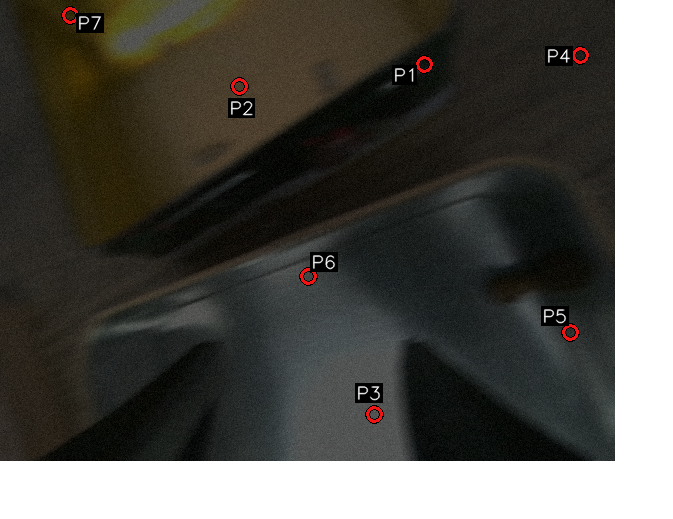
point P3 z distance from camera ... 15.9cm.
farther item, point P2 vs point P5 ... Point P2.
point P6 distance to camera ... 17.7cm.
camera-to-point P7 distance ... 22.0cm.
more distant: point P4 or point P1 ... Point P4.
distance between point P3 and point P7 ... 27.4cm.
